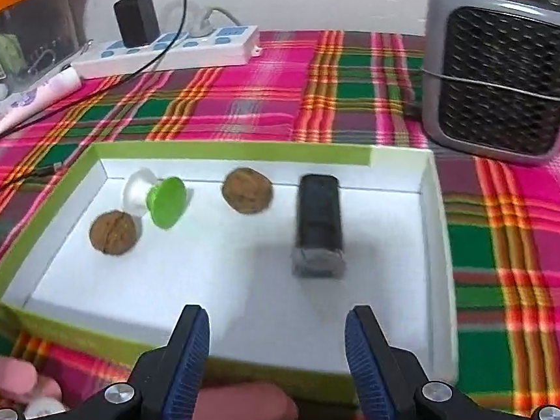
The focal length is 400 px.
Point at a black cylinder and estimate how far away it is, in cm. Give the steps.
Pixel: (319, 225)
Edges: (296, 226), (341, 226)
Span in pixels = 341 - 296 = 45 px
Real span ≈ 2.4 cm
Distance from the camera = focal length × real span / span in pixels = 400 × 2.4 / 45 = 21.3 cm
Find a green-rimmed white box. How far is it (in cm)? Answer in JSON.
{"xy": [439, 235], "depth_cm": 18.7}
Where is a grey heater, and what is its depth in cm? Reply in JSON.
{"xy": [504, 72], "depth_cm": 21.8}
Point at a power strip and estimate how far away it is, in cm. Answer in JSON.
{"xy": [178, 52], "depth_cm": 43.3}
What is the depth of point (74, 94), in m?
0.447
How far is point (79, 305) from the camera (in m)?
0.212
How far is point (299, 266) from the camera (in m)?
0.207
